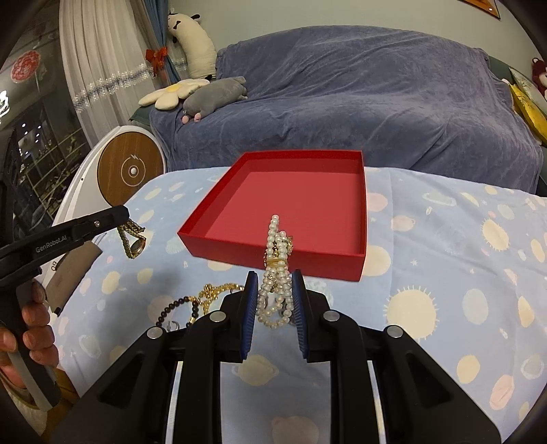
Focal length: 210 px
Compare the point at x=187, y=207 with the point at x=417, y=308: which one is closer to the camera?
Answer:
point at x=417, y=308
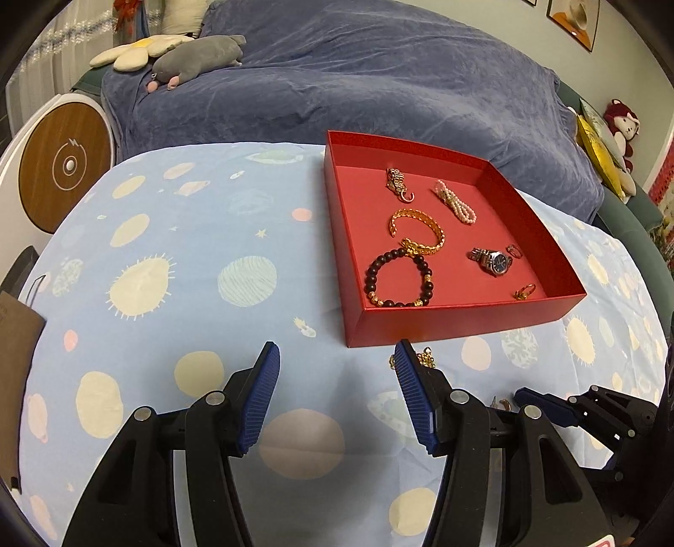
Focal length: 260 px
Compare the point at x=429, y=274 with the point at x=260, y=371: which one is closer to the camera?
Answer:
point at x=260, y=371
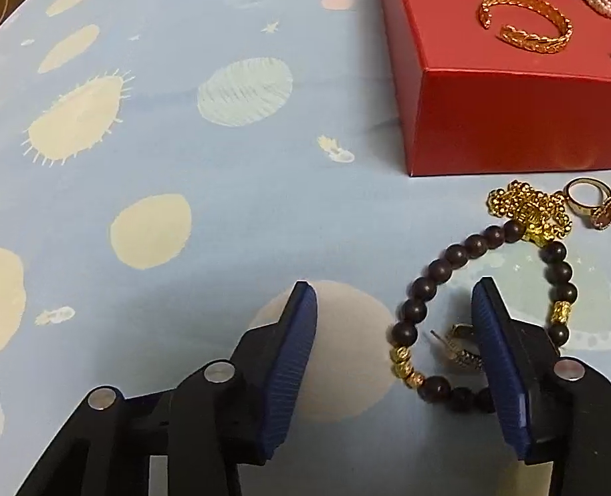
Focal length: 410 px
Compare the point at x=59, y=191 with the point at x=595, y=135: which one is closer to the camera?
Answer:
point at x=595, y=135
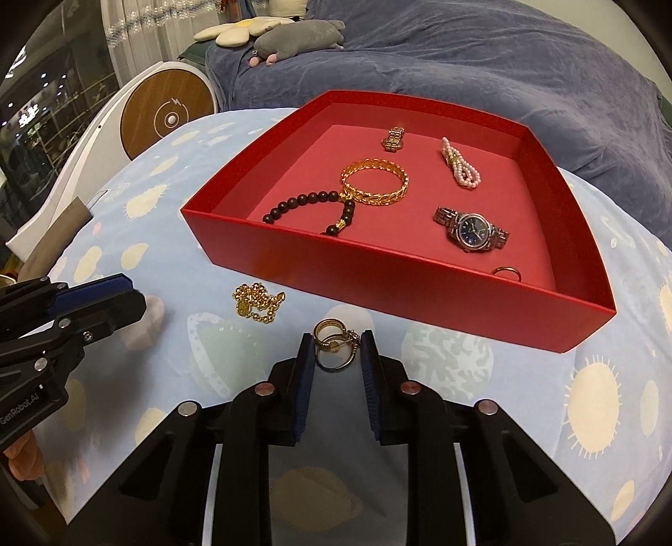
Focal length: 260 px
Compare the point at x=392, y=328 with the point at x=423, y=417: which one is closer to the camera?
Answer:
point at x=423, y=417
